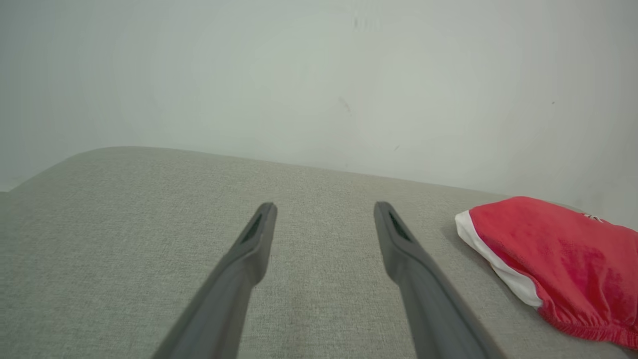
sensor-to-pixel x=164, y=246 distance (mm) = 212
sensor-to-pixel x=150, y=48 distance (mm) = 478
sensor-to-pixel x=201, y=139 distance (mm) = 581
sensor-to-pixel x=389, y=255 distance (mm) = 83
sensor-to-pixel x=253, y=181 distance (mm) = 335
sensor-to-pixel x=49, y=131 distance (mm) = 536
